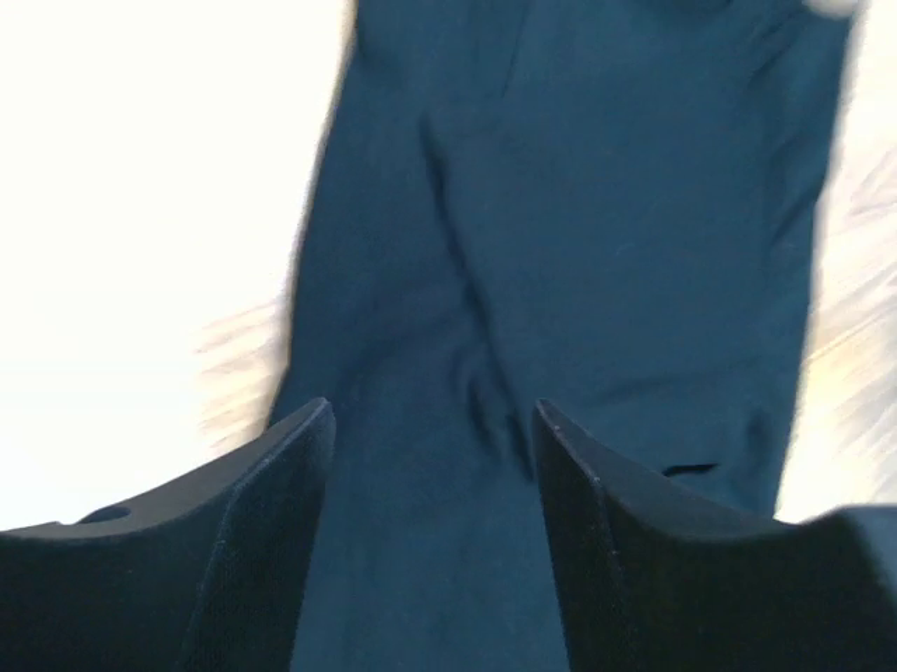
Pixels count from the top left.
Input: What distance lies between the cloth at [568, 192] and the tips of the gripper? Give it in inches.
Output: 6.6 inches
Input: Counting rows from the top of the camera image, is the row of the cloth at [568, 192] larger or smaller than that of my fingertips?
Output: smaller
